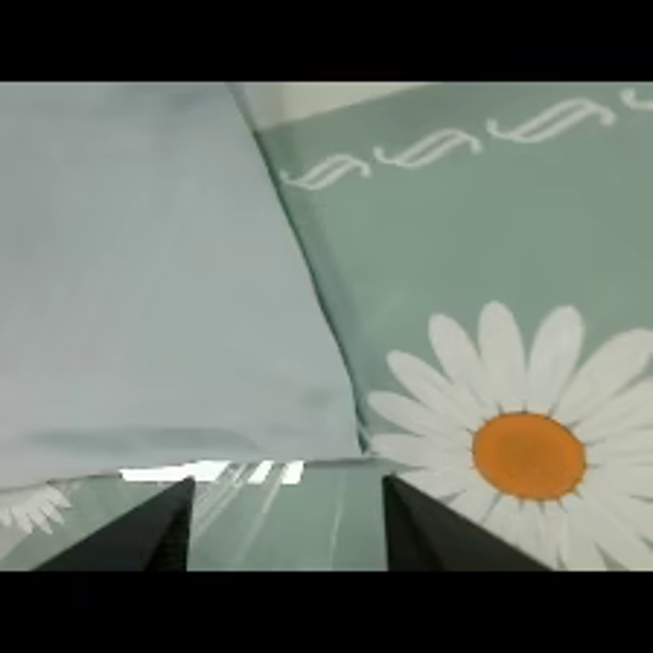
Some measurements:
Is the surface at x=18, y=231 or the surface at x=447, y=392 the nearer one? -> Of the surface at x=18, y=231 and the surface at x=447, y=392, the one in front from the camera's view is the surface at x=447, y=392.
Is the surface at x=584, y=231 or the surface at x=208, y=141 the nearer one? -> Of the surface at x=584, y=231 and the surface at x=208, y=141, the one in front from the camera's view is the surface at x=584, y=231.
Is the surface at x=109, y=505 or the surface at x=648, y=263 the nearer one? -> Of the surface at x=109, y=505 and the surface at x=648, y=263, the one in front from the camera's view is the surface at x=648, y=263.
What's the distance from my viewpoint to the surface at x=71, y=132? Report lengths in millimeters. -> In this image, the depth of the surface at x=71, y=132 is roughly 269 millimetres.
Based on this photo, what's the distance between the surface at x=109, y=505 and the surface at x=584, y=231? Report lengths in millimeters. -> The estimated distance from the surface at x=584, y=231 to the surface at x=109, y=505 is 282 millimetres.
